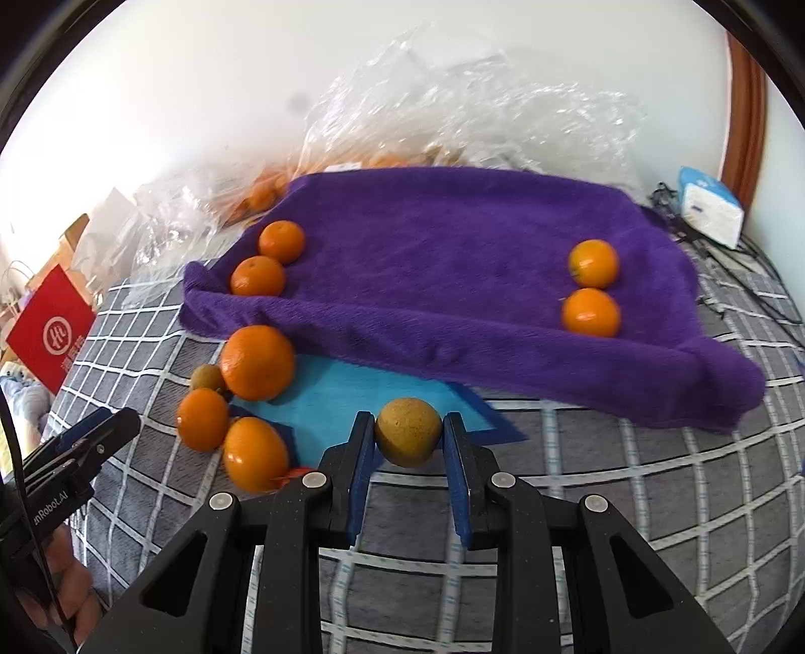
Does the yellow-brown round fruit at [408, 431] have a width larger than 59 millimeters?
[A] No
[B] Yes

[A] No

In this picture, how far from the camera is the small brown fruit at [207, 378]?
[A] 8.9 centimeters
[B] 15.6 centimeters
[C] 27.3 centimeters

[B] 15.6 centimeters

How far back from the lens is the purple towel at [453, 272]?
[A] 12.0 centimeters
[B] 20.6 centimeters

[B] 20.6 centimeters

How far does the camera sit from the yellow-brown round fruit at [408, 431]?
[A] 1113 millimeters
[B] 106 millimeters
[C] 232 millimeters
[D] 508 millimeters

[B] 106 millimeters

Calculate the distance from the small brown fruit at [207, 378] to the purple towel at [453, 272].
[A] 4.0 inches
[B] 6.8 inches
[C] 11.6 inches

[B] 6.8 inches

